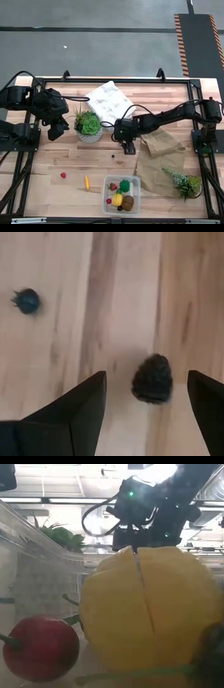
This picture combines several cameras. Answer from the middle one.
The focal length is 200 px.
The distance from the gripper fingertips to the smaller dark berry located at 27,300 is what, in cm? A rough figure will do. 8 centimeters
